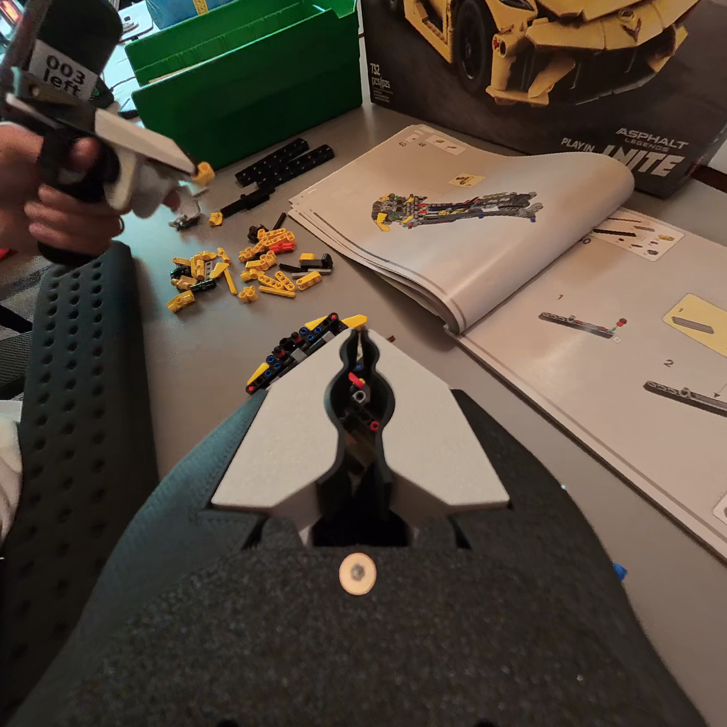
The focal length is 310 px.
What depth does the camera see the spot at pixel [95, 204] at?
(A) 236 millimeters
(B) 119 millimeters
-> (A)
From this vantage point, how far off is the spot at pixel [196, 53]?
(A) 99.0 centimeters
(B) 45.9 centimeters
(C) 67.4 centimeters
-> (B)
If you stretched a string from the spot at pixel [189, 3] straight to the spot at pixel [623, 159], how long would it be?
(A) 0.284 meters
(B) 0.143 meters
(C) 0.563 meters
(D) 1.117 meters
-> (D)
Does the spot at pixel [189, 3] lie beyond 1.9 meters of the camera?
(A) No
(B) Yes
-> (A)
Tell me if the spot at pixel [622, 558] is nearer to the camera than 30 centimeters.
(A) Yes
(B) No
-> (A)
